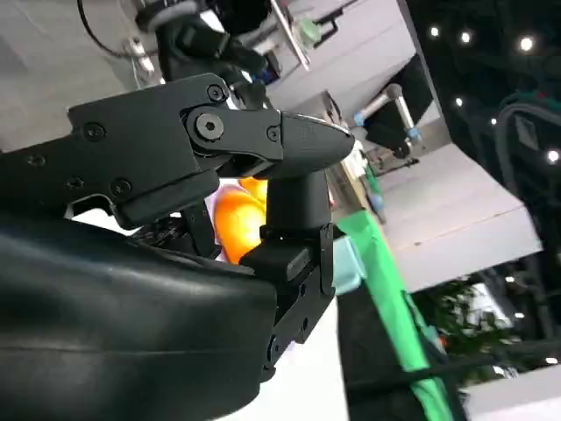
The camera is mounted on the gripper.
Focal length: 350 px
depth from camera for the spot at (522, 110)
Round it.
336 centimeters

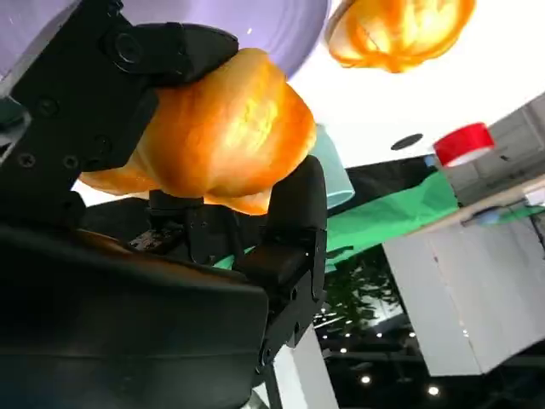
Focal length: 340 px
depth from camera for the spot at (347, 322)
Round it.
422 centimeters

